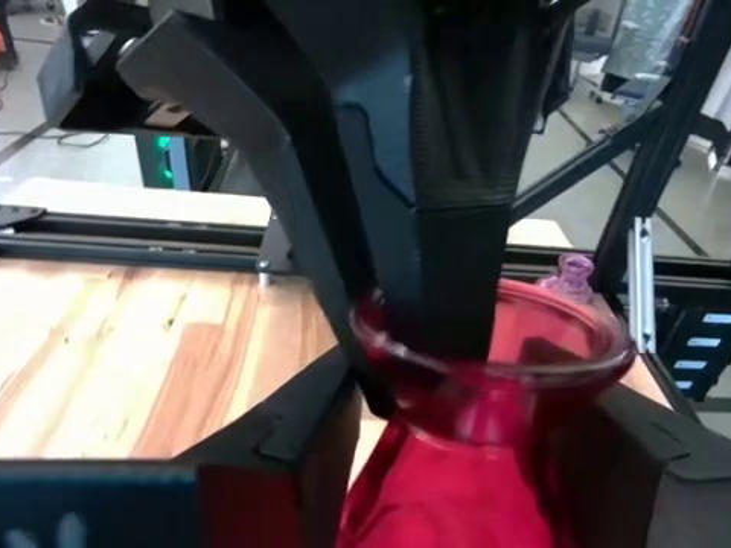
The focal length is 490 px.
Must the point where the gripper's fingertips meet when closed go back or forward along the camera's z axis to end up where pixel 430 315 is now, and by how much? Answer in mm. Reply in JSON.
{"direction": "back", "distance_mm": 33}

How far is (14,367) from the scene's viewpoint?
0.449 meters

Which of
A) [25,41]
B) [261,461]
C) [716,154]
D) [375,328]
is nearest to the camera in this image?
[261,461]

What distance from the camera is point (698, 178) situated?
11.013 ft

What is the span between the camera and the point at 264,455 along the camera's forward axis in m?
0.060

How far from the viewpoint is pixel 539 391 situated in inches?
2.63

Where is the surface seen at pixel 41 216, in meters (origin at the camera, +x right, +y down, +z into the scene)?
(-0.381, -0.067, 0.613)

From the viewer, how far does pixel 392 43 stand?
63 mm

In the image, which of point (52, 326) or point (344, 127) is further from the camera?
point (52, 326)

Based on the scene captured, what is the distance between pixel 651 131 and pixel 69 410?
595mm

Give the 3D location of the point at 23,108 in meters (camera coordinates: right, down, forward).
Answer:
(-2.109, -1.024, 3.226)

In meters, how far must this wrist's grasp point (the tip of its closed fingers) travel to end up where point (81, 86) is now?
0.109

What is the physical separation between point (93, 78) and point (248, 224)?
54.2cm

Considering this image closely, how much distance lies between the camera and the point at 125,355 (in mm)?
470

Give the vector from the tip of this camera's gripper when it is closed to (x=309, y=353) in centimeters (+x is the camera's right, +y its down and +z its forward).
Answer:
(-7.2, 5.8, 37.9)

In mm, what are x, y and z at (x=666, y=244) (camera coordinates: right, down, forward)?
(1632, -162, 2539)

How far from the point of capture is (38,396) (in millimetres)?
426

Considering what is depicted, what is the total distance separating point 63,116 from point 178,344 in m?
0.387

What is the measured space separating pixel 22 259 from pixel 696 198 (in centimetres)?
362.2

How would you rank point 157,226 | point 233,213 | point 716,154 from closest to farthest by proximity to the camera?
point 157,226
point 233,213
point 716,154

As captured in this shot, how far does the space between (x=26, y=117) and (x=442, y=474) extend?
12.434 feet

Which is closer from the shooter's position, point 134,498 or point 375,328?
point 134,498

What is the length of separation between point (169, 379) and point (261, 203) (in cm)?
32.7

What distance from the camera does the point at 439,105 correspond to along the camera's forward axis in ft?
0.223

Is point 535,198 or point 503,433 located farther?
point 535,198

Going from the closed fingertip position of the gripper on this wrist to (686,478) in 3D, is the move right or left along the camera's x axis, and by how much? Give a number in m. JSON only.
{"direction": "right", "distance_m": 0.017}

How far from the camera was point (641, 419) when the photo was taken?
0.218ft
